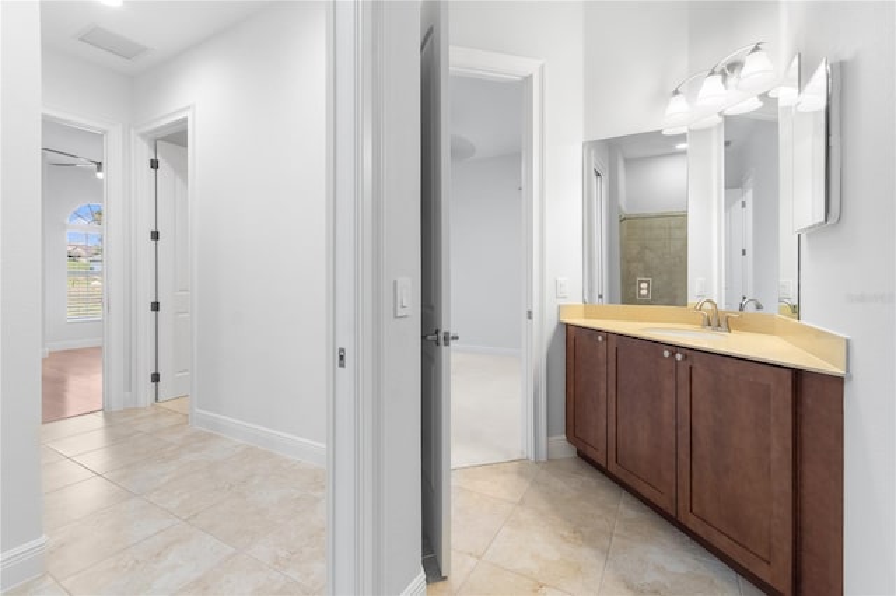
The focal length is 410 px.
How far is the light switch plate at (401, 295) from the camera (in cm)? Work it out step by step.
Edges: (401, 277), (401, 317)
Actual span ≈ 12.8 cm
Span in the image = 317 − 277 = 40 px
Distance = focal length × actual span / span in the image = 410 × 12.8 / 40 = 131.2 cm
